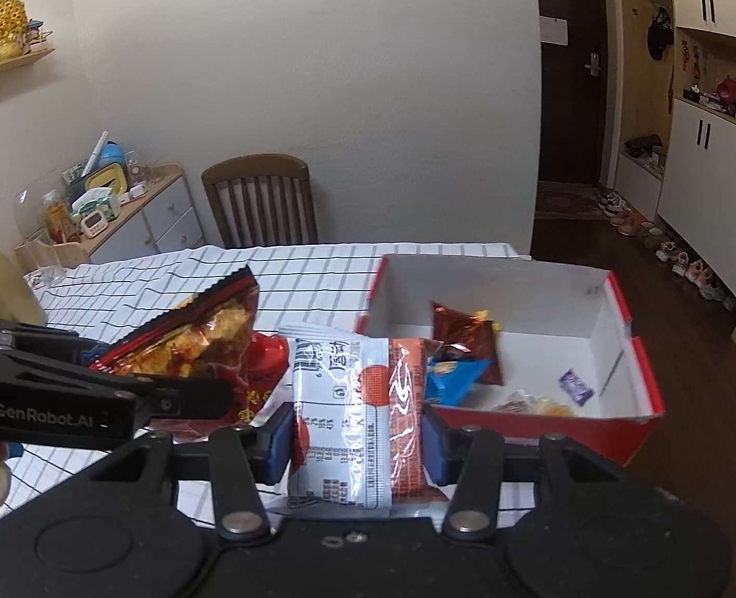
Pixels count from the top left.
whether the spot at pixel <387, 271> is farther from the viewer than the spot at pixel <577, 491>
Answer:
Yes.
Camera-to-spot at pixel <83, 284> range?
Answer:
734 mm.
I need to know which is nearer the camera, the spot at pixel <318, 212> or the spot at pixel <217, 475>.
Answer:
The spot at pixel <217, 475>.
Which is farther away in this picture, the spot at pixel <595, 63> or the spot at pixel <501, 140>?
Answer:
The spot at pixel <595, 63>.
